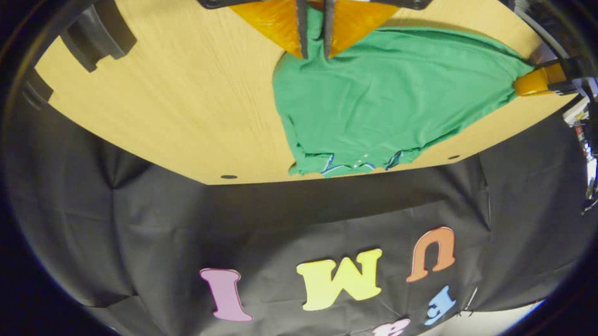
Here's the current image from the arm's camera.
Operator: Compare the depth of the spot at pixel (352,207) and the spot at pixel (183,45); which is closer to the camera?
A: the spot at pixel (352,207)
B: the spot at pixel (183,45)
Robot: B
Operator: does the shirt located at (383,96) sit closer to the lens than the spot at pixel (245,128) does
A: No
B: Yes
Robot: B
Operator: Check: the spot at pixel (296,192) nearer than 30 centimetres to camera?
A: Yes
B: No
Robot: B
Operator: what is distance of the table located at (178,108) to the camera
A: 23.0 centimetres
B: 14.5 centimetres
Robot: A
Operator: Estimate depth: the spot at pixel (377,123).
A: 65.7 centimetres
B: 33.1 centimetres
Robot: B
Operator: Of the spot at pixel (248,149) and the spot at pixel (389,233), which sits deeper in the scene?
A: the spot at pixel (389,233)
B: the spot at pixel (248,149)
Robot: A
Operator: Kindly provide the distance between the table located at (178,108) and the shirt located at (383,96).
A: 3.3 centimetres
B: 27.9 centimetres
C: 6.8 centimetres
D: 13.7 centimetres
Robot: B
